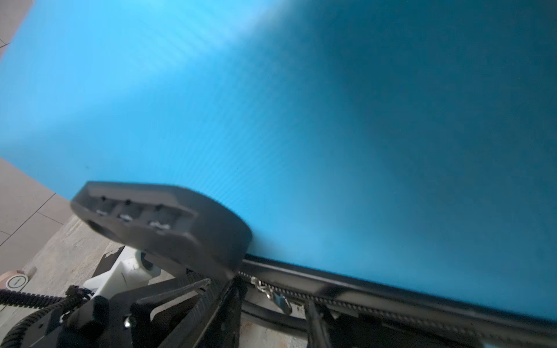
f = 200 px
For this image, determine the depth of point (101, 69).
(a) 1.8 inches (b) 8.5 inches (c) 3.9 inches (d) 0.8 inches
(a)
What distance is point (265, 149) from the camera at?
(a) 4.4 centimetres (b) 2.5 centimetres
(a)
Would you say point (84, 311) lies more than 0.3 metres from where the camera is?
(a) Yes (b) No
(b)
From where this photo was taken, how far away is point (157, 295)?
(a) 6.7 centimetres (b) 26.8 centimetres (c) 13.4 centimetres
(c)
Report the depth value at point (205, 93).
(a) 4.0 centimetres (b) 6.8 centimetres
(a)
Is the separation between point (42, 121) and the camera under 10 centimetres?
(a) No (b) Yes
(b)
